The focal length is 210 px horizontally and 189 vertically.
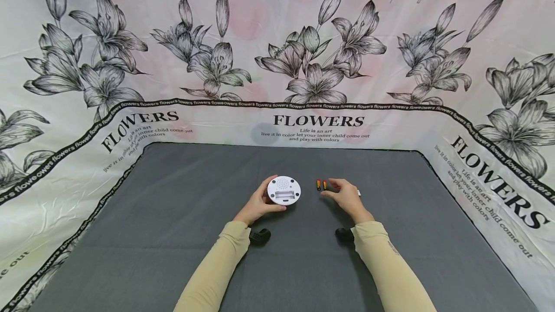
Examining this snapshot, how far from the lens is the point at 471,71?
582 mm

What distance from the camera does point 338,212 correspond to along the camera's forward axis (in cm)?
58.2

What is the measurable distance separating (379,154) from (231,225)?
2.000 ft

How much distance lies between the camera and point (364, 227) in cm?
45.6

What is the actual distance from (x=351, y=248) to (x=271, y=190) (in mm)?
243

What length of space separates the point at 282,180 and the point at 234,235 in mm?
197

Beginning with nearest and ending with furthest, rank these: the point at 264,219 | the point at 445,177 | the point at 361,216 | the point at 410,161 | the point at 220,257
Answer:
1. the point at 220,257
2. the point at 361,216
3. the point at 264,219
4. the point at 445,177
5. the point at 410,161

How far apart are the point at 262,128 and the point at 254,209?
0.340m

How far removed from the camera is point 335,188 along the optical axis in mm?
636

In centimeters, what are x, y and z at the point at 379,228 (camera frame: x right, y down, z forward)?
(22.6, 17.0, 44.9)

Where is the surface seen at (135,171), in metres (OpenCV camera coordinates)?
(-0.444, 0.055, 0.680)

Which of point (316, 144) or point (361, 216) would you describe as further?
point (316, 144)

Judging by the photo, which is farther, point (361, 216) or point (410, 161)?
point (410, 161)

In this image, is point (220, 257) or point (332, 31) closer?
point (220, 257)

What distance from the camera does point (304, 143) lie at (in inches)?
31.02

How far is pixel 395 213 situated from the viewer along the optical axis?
0.588 meters

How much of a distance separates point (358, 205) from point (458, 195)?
353 millimetres

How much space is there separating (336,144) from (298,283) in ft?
1.697

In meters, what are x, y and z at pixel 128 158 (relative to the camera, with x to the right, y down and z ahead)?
(-0.457, 0.006, 0.664)

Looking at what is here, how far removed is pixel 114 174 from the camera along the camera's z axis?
614 mm

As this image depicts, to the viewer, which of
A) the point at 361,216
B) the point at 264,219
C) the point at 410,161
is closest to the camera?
the point at 361,216

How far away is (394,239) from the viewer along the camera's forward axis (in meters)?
0.537

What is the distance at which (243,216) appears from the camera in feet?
1.661
